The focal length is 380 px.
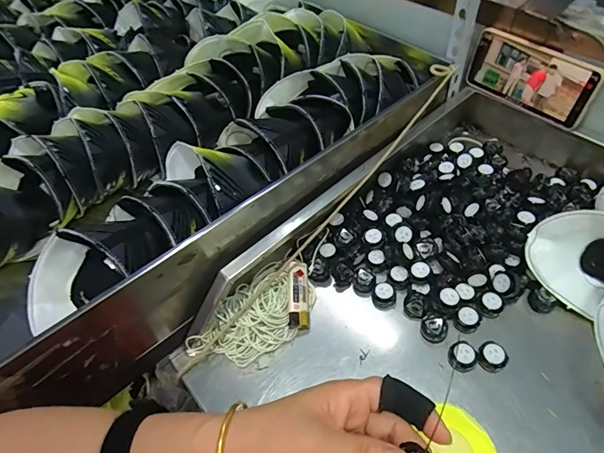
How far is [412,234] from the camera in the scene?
45.1cm

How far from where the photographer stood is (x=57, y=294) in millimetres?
433

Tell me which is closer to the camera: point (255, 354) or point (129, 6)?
point (255, 354)

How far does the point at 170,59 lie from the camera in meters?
0.630

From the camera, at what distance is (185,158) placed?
1.676ft

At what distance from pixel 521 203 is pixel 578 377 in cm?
20.3

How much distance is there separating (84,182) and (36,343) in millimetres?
257

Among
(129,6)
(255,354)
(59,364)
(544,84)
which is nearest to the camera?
(59,364)

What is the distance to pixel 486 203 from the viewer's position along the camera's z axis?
0.462 m

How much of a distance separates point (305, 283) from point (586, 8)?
46.0 centimetres

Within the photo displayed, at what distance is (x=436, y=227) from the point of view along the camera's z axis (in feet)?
1.475

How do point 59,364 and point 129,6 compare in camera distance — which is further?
point 129,6

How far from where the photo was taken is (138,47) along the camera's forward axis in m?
0.649

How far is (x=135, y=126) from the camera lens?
1.743ft

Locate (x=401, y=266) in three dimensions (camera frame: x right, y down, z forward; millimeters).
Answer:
(118, 47, 447)

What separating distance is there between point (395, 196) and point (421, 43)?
0.879ft

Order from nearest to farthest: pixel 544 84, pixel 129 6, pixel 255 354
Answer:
1. pixel 255 354
2. pixel 544 84
3. pixel 129 6

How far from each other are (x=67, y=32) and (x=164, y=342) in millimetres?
608

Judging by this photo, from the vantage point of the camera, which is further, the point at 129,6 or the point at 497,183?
the point at 129,6

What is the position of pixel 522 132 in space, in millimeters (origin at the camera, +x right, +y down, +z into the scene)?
(326, -138, 548)

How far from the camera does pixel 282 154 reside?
459 millimetres

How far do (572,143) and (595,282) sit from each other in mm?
210

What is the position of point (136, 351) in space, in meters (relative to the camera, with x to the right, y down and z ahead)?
(-0.173, 0.131, 0.415)
